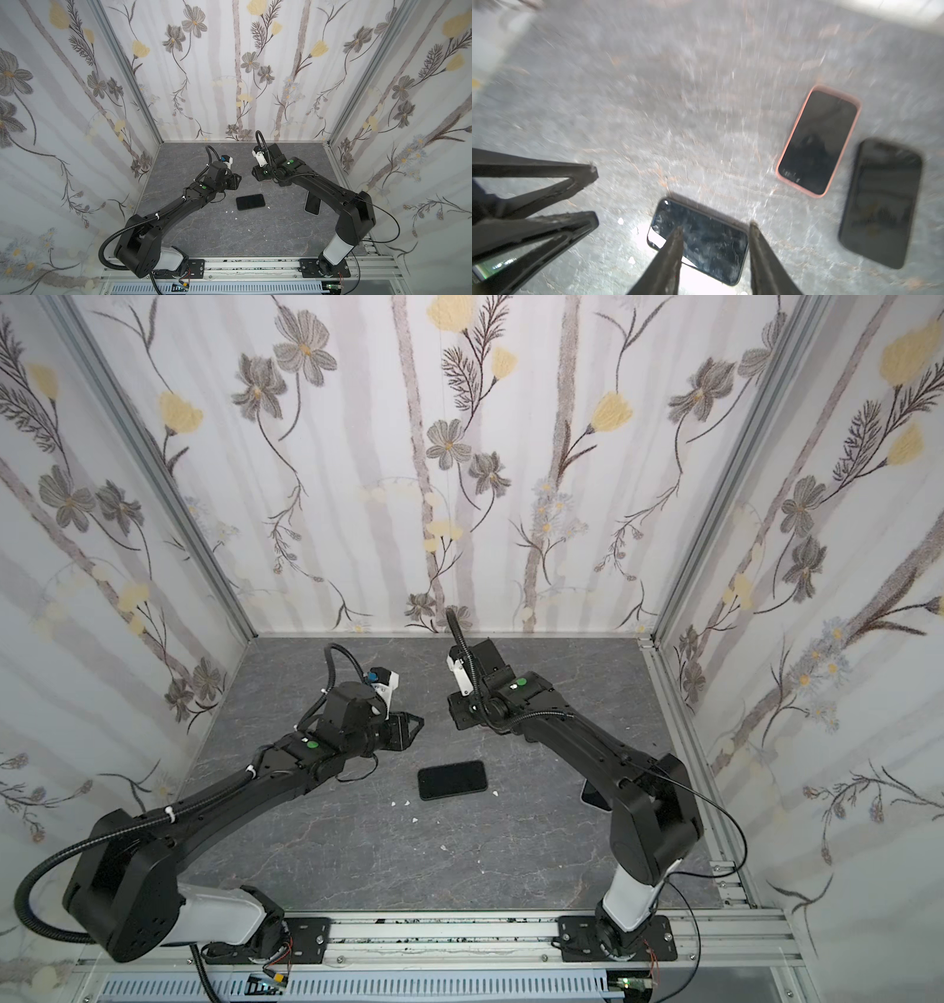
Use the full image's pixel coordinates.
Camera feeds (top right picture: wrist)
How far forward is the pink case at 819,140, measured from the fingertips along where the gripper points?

around 16.2 cm

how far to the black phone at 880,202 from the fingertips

around 26.1 cm

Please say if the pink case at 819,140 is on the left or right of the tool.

right

